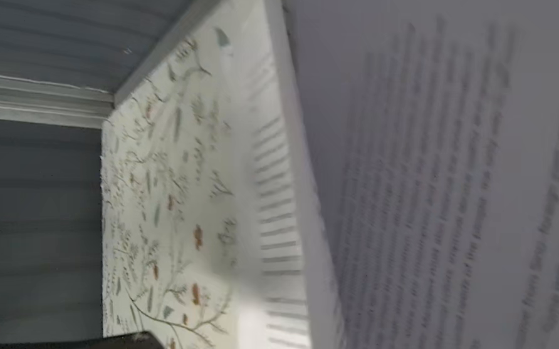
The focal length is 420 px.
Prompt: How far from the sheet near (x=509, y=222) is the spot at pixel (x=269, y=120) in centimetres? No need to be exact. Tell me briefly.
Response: About 14 centimetres.

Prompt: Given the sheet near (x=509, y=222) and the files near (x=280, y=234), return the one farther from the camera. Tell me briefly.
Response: The files.

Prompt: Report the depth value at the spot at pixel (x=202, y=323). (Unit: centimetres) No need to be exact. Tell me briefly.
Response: Estimated at 30 centimetres.

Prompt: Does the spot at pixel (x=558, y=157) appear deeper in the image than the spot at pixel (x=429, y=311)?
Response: no

